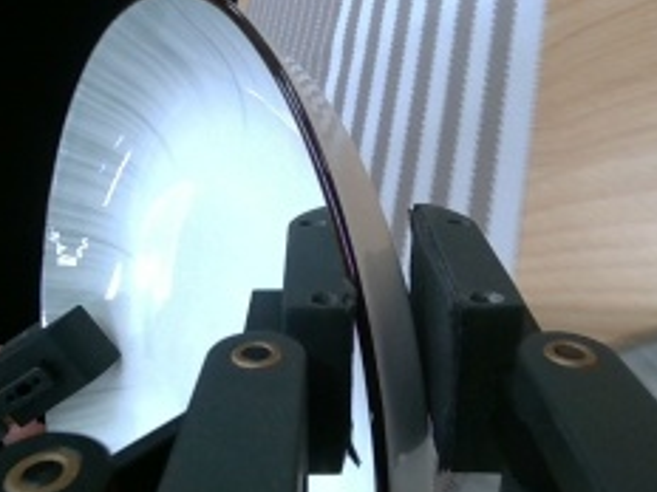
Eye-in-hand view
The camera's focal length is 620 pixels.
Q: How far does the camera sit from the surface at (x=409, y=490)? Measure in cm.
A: Around 8 centimeters.
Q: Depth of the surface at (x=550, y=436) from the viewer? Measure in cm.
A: Around 6 centimeters.
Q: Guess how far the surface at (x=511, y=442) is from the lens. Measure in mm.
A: Around 74 millimeters.
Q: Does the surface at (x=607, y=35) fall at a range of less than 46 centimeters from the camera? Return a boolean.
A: True
